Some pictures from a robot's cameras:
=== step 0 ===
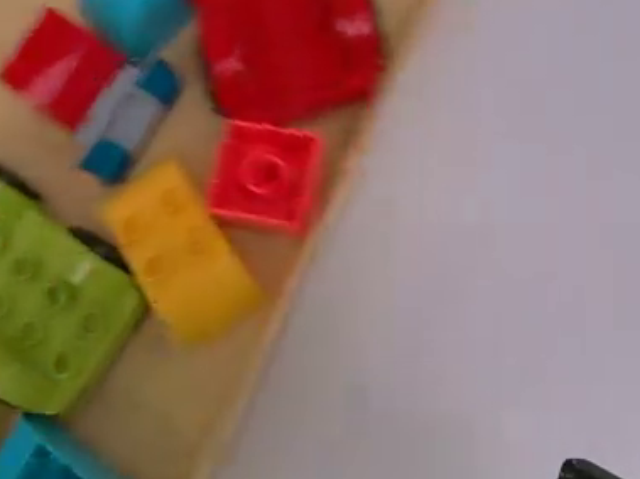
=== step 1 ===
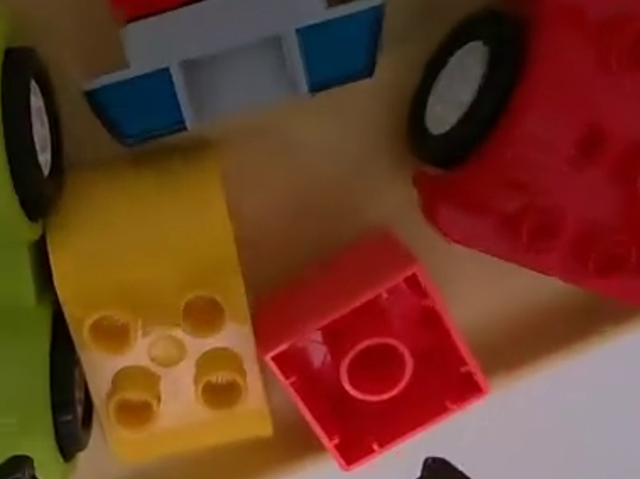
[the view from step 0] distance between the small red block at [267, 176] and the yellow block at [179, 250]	3.7 cm
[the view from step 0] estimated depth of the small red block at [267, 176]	21.4 cm
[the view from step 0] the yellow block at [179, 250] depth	21.5 cm
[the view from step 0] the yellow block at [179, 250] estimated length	6.0 cm
